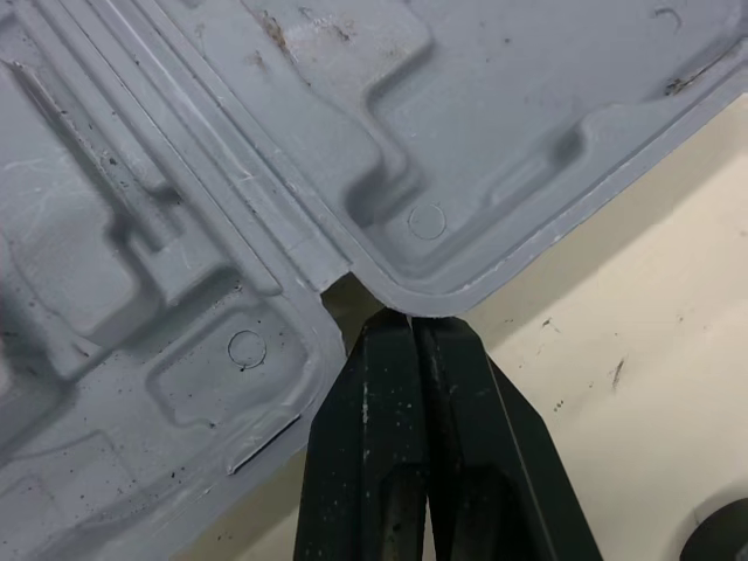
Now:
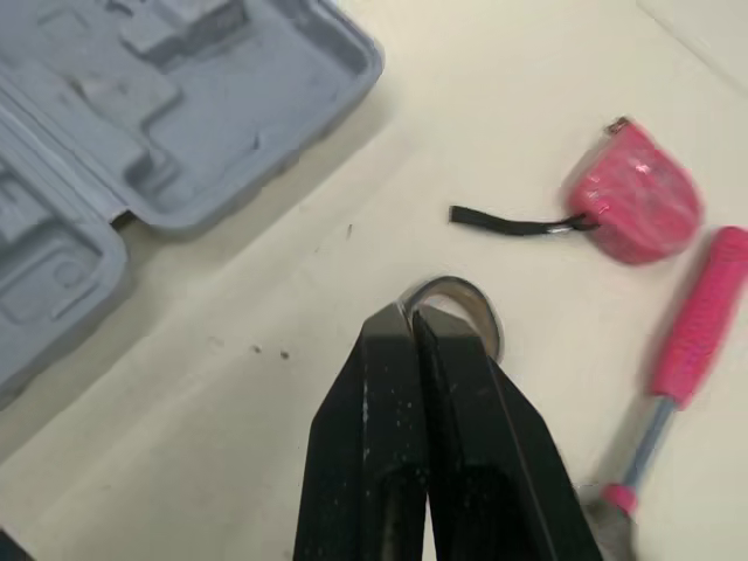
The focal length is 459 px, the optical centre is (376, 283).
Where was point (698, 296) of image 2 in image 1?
out of view
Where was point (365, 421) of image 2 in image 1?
on the gripper
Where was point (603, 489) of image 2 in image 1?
out of view
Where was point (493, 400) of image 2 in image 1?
on the gripper
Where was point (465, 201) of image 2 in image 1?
out of view
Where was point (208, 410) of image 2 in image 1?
out of view
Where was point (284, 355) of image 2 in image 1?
hidden
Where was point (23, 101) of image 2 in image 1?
[204, 67]
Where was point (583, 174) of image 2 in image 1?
out of view
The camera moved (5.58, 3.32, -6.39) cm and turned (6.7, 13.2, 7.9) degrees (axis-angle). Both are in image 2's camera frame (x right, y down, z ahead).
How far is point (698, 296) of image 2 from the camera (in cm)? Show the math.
Same point in image 1: out of view, so can't triangulate
Depth by eye ≈ 20.1 cm
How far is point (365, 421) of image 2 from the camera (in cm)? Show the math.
Same point in image 1: it moves with the camera, so can't triangulate
Depth by eye ≈ 6.2 cm
